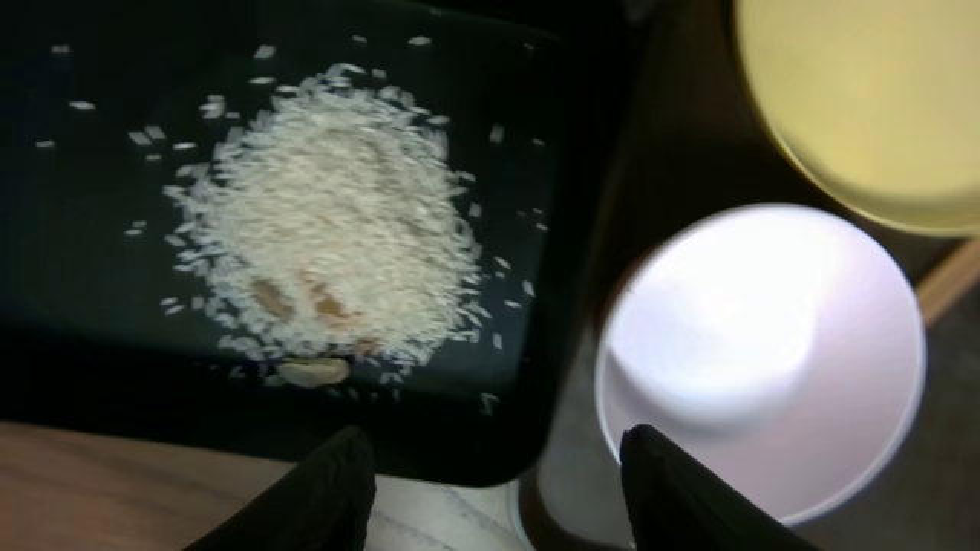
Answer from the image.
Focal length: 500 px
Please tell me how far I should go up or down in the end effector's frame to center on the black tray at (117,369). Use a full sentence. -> The up/down move of the end effector in its own frame that lines it up with the black tray at (117,369) is 55 mm down.
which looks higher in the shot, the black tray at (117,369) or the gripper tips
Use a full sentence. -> The black tray at (117,369) is higher in the shot.
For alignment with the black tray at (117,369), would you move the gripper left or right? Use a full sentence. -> The black tray at (117,369) lies to the gripper's left.
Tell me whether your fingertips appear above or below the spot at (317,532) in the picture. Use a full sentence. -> In the picture, the fingertips are above the spot at (317,532).
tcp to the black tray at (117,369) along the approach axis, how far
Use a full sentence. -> The forward distance from the fingertips along the tool axis to the black tray at (117,369) is 98 mm.
